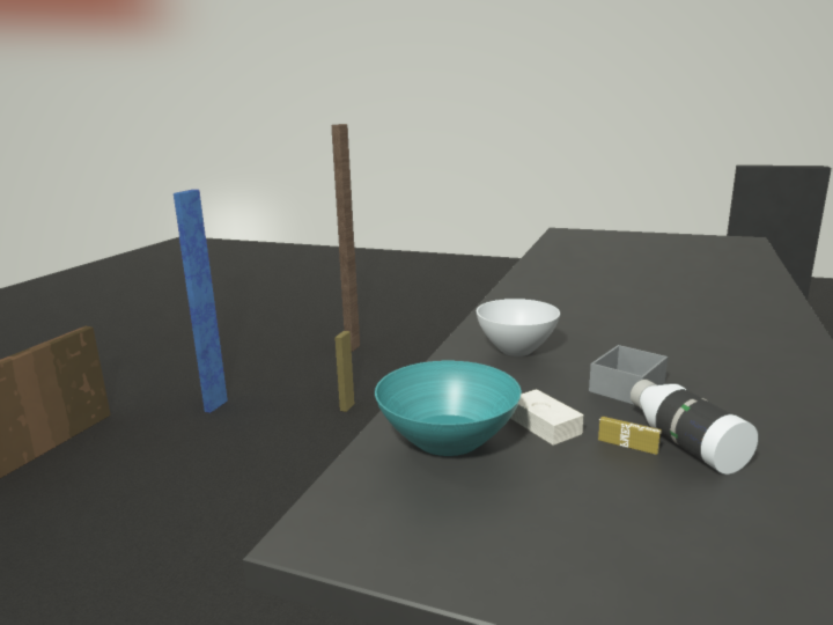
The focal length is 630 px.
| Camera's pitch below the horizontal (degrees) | 19° |
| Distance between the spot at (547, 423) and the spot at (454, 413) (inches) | 4.1 in |
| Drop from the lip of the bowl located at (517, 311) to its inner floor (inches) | 2.1 in |
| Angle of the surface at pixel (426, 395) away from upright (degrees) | 38° |
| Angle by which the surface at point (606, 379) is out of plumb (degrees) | 0° |
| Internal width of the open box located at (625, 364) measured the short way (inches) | 2.2 in |
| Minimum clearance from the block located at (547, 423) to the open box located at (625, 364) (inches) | 3.1 in |
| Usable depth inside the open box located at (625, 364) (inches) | 1.3 in |
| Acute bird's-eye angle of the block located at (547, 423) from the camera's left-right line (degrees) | 59° |
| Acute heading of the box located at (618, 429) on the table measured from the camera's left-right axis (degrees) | 31° |
